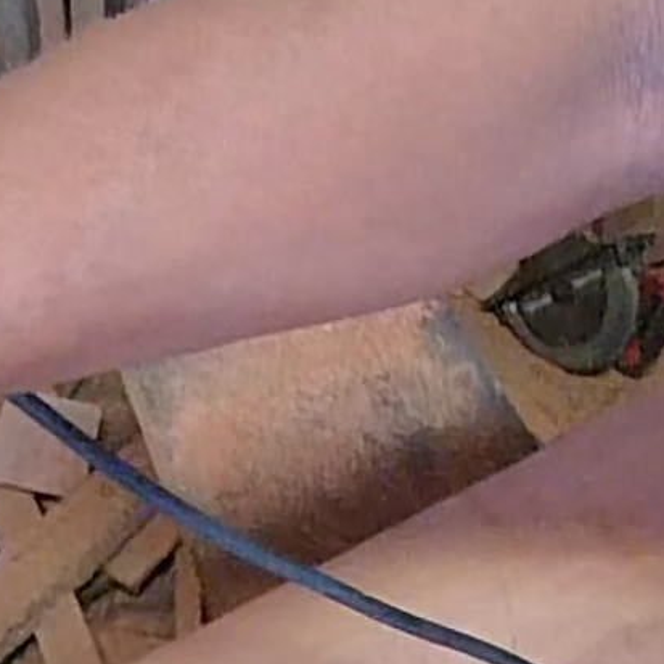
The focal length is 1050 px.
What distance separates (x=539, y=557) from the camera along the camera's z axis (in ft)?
1.636

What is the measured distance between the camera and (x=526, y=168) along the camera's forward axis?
0.230 metres

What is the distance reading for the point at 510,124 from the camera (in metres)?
0.220

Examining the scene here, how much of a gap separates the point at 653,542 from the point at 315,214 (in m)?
0.344

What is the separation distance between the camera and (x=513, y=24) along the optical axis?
20.9cm

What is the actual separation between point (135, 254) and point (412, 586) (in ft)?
1.037

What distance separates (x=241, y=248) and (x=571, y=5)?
0.085 m

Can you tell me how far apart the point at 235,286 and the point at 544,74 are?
0.079m

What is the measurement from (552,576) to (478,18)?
0.344 metres

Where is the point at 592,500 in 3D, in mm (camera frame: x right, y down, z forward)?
(127, 81, 512)

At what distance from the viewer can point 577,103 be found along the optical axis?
223 millimetres

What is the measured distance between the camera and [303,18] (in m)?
0.209

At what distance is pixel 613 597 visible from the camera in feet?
1.594

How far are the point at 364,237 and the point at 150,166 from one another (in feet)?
0.154

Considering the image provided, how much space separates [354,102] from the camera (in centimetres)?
20.9

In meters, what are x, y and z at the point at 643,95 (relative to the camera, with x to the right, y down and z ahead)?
(0.069, -0.052, 0.224)

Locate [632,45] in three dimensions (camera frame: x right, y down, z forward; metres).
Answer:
(0.064, -0.061, 0.216)

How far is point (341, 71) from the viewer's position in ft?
0.682
